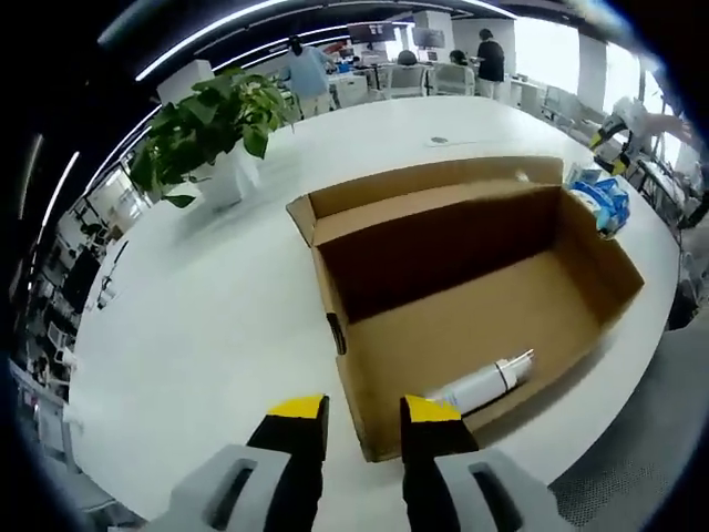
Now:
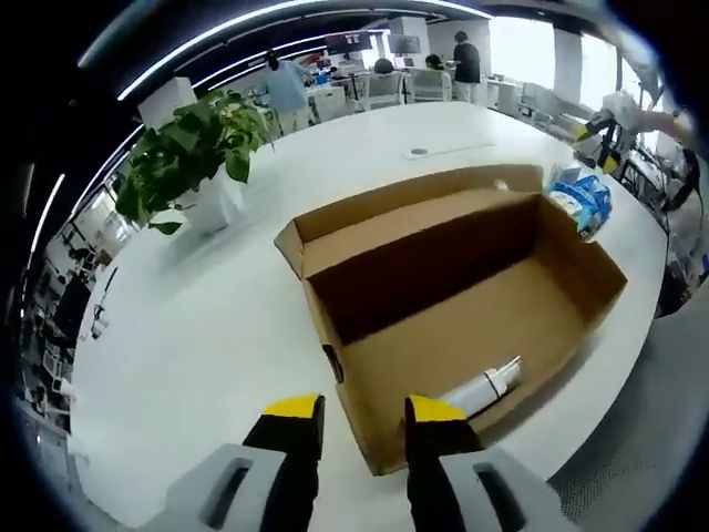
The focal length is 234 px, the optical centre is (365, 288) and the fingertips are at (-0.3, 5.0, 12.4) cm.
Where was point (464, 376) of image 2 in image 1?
[474, 364]
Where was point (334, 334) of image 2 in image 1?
[340, 308]
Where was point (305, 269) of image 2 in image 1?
[315, 239]
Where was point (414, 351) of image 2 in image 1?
[423, 335]
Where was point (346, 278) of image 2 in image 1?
[357, 251]
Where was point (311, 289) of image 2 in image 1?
[320, 257]
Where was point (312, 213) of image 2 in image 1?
[328, 189]
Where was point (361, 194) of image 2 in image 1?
[378, 174]
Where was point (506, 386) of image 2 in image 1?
[516, 379]
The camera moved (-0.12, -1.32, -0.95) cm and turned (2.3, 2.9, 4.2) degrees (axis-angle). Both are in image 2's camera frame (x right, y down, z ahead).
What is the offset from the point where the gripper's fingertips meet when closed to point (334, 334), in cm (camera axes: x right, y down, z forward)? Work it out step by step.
In image 1: (340, 308)
Lens distortion: small
Corrected for the turn = (340, 308) rotated by (-2.3, -2.9, -4.2) degrees = (330, 320)
Disparity in y = 320 − 334 = -14 px
Pixels from centre = 320 − 288 = 32 px
Depth = (focal length × move down − pixels from centre × move ahead) / disparity = (234 × (-1.32) − 32 × (-0.95)) / (-14) = (-308.88 − (-30.4)) / (-14) = -278.48 / (-14) = 19.9 cm
Right of the camera = (x − centre x) × depth / focal length = (334 − 365) × 19.9 / 234 = -2.6 cm
Down from the camera = (y − centre y) × depth / focal length = (334 − 288) × 19.9 / 234 = 3.9 cm
From the fingertips = (right, down, depth) − fingertips = (-2.6, 3.9, 19.9) − (-0.3, 5.0, 12.4) = (-2.3, -1.1, 7.5) cm
If I closed now, would that point be between the fingertips? no
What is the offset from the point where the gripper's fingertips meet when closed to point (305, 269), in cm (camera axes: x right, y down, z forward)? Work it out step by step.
In image 1: (315, 239)
Lens distortion: small
Corrected for the turn = (315, 239) rotated by (-2.3, -2.9, -4.2) degrees = (300, 252)
Disparity in y = 252 − 269 = -17 px
Pixels from centre = 252 − 288 = -36 px
Depth = (focal length × move down − pixels from centre × move ahead) / disparity = (234 × (-1.32) − (-36) × (-0.95)) / (-17) = (-308.88 − 34.2) / (-17) = -343.08 / (-17) = 20.2 cm
Right of the camera = (x − centre x) × depth / focal length = (305 − 365) × 20.2 / 234 = -5.2 cm
Down from the camera = (y − centre y) × depth / focal length = (269 − 288) × 20.2 / 234 = -1.6 cm
From the fingertips = (right, down, depth) − fingertips = (-5.2, -1.6, 20.2) − (-0.3, 5.0, 12.4) = (-4.9, -6.6, 7.8) cm
If I closed now, would that point be between the fingertips? no
